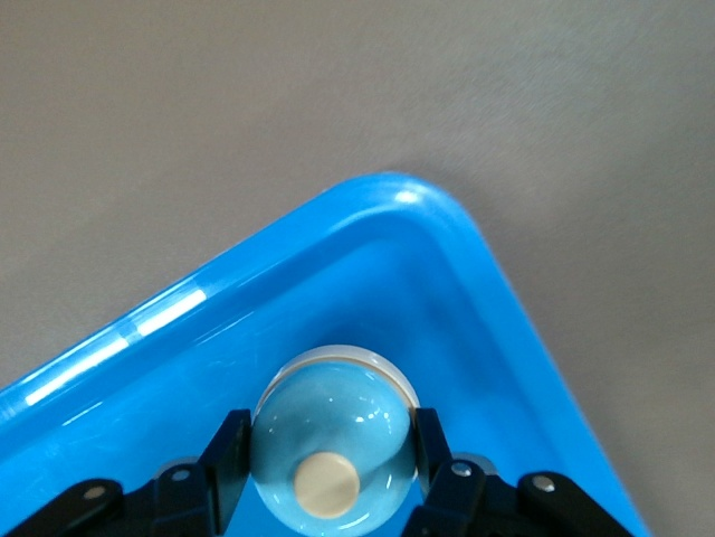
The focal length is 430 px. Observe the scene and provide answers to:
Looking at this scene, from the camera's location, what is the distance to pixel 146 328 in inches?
5.96

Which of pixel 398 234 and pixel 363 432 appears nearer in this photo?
pixel 363 432

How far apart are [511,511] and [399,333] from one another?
0.085 m

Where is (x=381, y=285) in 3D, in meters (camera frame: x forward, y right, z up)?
(0.179, 0.009, -0.006)

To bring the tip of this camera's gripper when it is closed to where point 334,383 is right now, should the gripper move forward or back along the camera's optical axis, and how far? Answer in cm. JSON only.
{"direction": "back", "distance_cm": 2.7}

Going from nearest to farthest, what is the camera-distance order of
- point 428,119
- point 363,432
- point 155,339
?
point 363,432
point 155,339
point 428,119

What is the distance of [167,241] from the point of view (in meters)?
0.183

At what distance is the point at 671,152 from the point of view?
0.570 ft

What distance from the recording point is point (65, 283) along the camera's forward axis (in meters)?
0.187

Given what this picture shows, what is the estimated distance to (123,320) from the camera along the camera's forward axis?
5.94 inches

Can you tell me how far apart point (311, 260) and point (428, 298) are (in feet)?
0.169

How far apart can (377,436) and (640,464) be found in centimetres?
13.5

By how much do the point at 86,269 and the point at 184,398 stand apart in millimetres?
71

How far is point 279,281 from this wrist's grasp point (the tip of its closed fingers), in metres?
0.059

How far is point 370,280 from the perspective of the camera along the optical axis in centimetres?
17.9

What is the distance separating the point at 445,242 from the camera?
14.9 cm

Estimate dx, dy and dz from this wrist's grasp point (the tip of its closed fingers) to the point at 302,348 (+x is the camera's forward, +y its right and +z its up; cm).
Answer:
(1.9, -1.4, 2.7)

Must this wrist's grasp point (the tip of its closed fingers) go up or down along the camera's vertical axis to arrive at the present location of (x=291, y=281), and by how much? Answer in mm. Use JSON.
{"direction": "up", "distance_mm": 55}

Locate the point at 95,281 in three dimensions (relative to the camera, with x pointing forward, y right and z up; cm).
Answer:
(18.6, -11.5, -0.5)

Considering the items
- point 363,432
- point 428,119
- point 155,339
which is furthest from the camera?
point 428,119

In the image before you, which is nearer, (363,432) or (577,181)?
(363,432)

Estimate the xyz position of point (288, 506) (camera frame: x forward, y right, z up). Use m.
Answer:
(0.132, -0.022, -0.073)

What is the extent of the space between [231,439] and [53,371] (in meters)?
0.074

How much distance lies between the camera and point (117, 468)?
19.0cm

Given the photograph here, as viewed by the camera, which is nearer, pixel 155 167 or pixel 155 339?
pixel 155 339

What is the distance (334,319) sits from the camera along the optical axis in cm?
18.1

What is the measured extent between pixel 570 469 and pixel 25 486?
0.231 m
